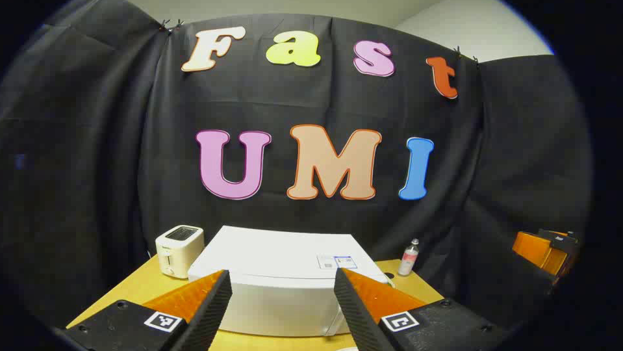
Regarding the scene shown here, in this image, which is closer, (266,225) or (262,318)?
(262,318)

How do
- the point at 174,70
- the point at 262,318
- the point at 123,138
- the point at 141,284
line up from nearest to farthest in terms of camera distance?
the point at 262,318
the point at 141,284
the point at 123,138
the point at 174,70

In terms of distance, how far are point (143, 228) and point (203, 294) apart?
896 mm

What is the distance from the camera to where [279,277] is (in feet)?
1.112

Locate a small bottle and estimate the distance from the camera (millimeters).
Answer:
(408, 257), 654 millimeters

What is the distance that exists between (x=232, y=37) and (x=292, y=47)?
296 millimetres

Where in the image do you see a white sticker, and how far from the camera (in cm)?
(339, 260), 42.4 cm

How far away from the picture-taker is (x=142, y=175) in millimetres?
660

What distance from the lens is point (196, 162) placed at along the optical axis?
71.8cm

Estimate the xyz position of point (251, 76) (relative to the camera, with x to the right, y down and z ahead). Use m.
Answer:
(-0.227, -0.453, 0.718)

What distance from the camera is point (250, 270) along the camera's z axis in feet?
1.131

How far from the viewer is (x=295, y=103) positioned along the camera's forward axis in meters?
0.734

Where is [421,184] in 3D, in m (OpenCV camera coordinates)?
(0.470, 0.040, 0.796)

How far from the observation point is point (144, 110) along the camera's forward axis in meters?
0.655

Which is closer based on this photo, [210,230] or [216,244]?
[216,244]

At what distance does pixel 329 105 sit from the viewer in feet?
2.431

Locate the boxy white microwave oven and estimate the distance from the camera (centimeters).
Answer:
(277, 272), 35.3 centimeters

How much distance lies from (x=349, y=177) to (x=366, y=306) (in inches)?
26.78

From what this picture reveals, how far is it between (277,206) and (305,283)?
1.452 feet

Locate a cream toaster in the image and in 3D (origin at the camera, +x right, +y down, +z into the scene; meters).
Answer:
(179, 250), at (-0.404, 0.270, 0.513)

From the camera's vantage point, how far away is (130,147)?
0.602 metres
